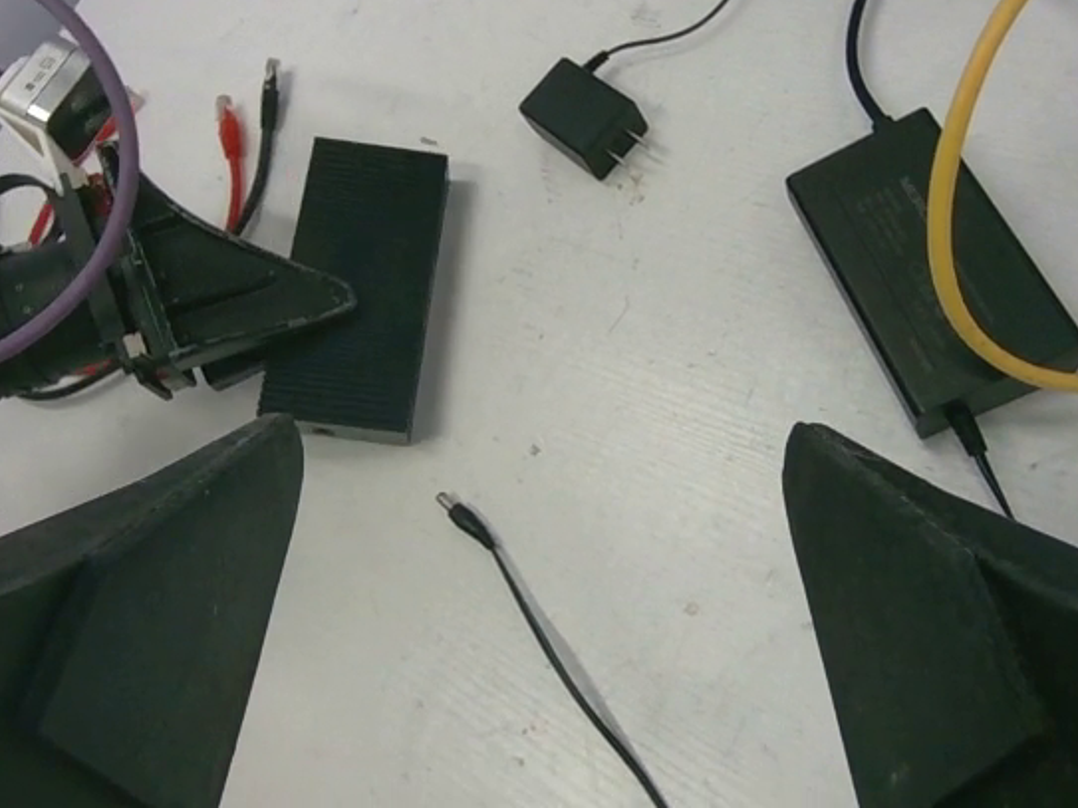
### Quick question, how long is the small black plug @ (584, 118)?
Options: 5.3 cm | 3.3 cm | 2.0 cm
5.3 cm

### Does the small black plug @ (584, 118) measure less than 2 cm from side to side?
Options: Yes | No
No

### Compute the depth of the small black plug @ (584, 118) in camera coordinates.
Options: 39.2 cm | 66.1 cm
39.2 cm

